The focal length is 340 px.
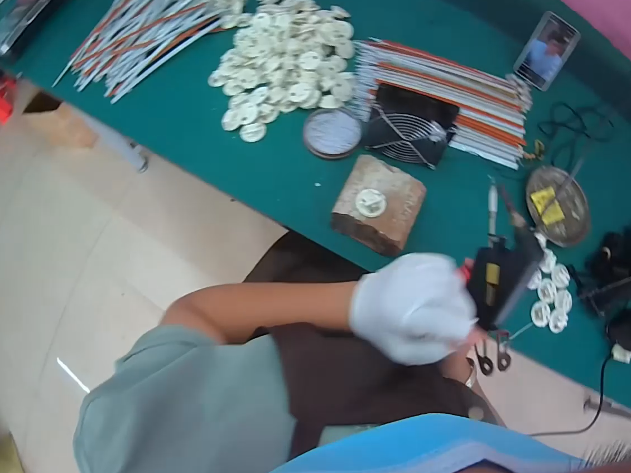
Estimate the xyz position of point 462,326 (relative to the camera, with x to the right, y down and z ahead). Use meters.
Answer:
(0.111, 0.068, 0.237)

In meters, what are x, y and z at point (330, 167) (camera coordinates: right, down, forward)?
(0.022, -0.105, 0.516)

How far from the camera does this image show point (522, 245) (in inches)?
10.33

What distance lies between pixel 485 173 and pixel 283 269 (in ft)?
1.211

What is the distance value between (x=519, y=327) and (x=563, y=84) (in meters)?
0.522

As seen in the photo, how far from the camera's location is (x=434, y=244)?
0.508 meters

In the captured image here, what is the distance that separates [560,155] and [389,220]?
38.7cm

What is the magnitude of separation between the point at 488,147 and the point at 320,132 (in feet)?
0.924

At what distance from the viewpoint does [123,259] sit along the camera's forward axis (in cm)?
119.2

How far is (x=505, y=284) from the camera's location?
28.1 centimetres

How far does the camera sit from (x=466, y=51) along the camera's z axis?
0.690 metres

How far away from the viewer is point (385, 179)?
464mm

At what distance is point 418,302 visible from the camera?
25.1 centimetres

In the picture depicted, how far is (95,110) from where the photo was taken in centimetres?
56.8

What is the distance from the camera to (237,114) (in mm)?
525

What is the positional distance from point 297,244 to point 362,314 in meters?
0.348

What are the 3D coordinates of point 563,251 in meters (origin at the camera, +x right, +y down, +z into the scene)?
(0.417, 0.023, 0.471)

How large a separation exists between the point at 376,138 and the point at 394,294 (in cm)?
30.5
